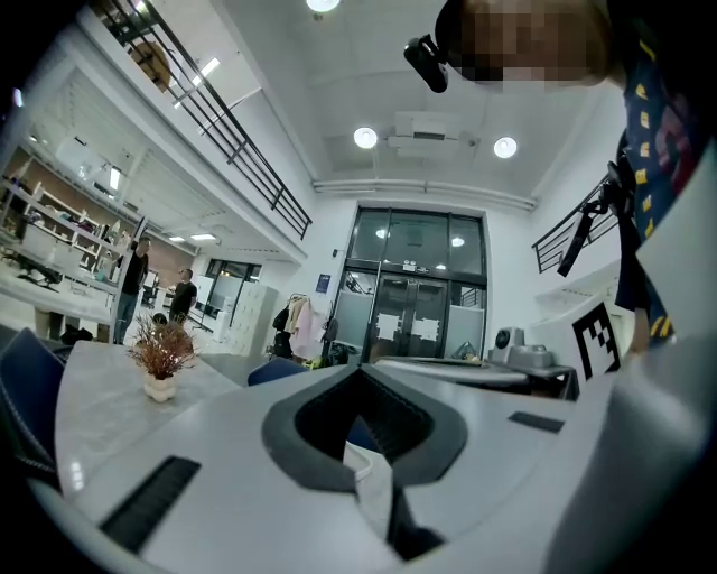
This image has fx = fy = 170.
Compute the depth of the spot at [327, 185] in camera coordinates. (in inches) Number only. 170
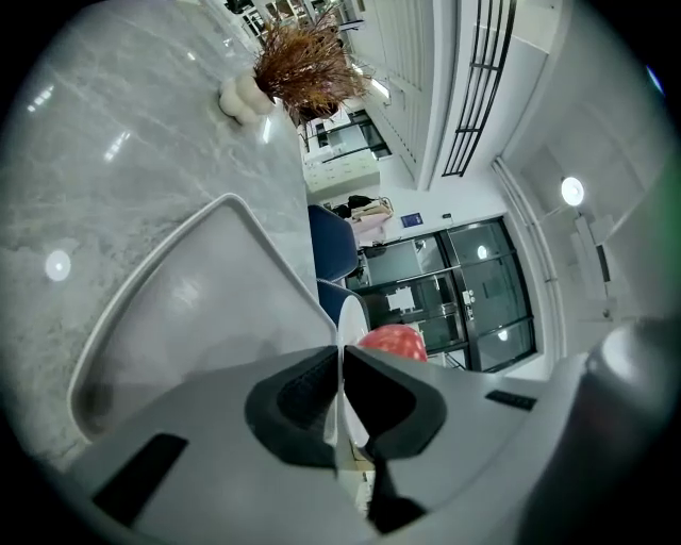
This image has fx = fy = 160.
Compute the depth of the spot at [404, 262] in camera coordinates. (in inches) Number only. 138
